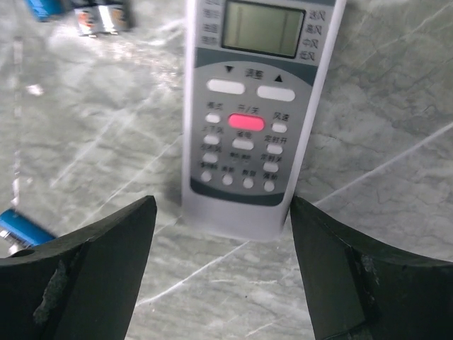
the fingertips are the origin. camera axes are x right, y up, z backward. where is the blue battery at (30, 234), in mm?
[-127, -25, -32]
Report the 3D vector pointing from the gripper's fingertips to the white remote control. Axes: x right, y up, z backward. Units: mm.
[15, 59, 50]
